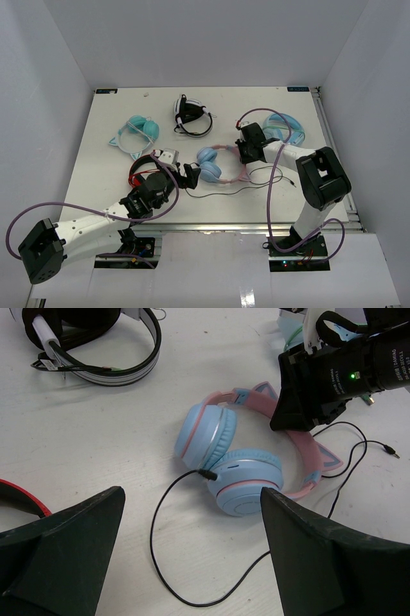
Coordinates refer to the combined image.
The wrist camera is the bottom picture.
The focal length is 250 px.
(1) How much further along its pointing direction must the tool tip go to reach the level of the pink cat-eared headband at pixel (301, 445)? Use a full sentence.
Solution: Along the tool axis, the pink cat-eared headband at pixel (301, 445) sits beyond the tool tip by 17.5 cm.
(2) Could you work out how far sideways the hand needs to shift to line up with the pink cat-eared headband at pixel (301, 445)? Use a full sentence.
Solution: To line the gripper up with the pink cat-eared headband at pixel (301, 445), it needs to move 15.3 cm to the right.
